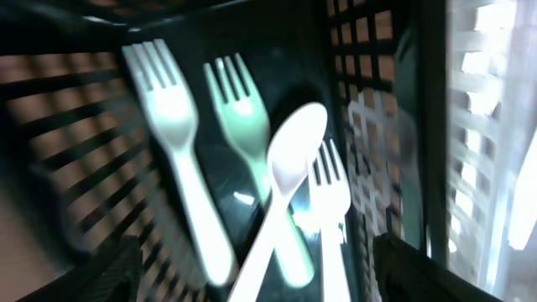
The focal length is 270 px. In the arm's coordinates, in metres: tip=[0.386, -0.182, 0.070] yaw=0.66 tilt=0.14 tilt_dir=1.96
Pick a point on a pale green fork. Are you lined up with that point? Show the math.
Pale green fork: pixel (243, 126)
Where the gripper would land: (265, 171)
Gap right in the picture ≈ -0.012 m
Gap up in the picture ≈ 0.027 m
Picture right, in the arm's axes = (cos(yaw), sin(yaw)) = (cos(0.66), sin(0.66)) = (0.790, 0.613)
Picture up, in the arm's axes = (-sin(yaw), cos(yaw)) = (-0.613, 0.790)
Move = gap right * picture right + gap up * picture up = -0.012 * (0.790, 0.613) + 0.027 * (-0.613, 0.790) = (-0.026, 0.014) m
Goal = tip + move = (0.386, -0.182) + (-0.026, 0.014) = (0.360, -0.168) m
Distance to move = sqrt((-0.026)^2 + 0.014^2) = 0.030 m
Lined up (within 0.02 m)? 0.030 >= 0.02, so no
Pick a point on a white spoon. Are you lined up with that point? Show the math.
White spoon: pixel (289, 159)
Where the gripper would land: (265, 171)
Gap right in the picture ≈ 0.013 m
Gap up in the picture ≈ 0.012 m
Picture right, in the arm's axes = (cos(yaw), sin(yaw)) = (cos(0.66), sin(0.66)) = (0.790, 0.613)
Picture up, in the arm's axes = (-sin(yaw), cos(yaw)) = (-0.613, 0.790)
Move = gap right * picture right + gap up * picture up = 0.013 * (0.790, 0.613) + 0.012 * (-0.613, 0.790) = (0.003, 0.017) m
Goal = tip + move = (0.386, -0.182) + (0.003, 0.017) = (0.389, -0.165) m
Distance to move = sqrt(0.003^2 + 0.017^2) = 0.017 m
Lined up (within 0.02 m)? 0.017 < 0.02, so yes
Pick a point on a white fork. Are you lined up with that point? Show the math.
White fork: pixel (181, 143)
Where the gripper would land: (265, 171)
Gap right in the picture ≈ -0.047 m
Gap up in the picture ≈ 0.018 m
Picture right, in the arm's axes = (cos(yaw), sin(yaw)) = (cos(0.66), sin(0.66)) = (0.790, 0.613)
Picture up, in the arm's axes = (-sin(yaw), cos(yaw)) = (-0.613, 0.790)
Move = gap right * picture right + gap up * picture up = -0.047 * (0.790, 0.613) + 0.018 * (-0.613, 0.790) = (-0.048, -0.015) m
Goal = tip + move = (0.386, -0.182) + (-0.048, -0.015) = (0.338, -0.197) m
Distance to move = sqrt((-0.048)^2 + (-0.015)^2) = 0.050 m
Lined up (within 0.02 m)? 0.050 >= 0.02, so no
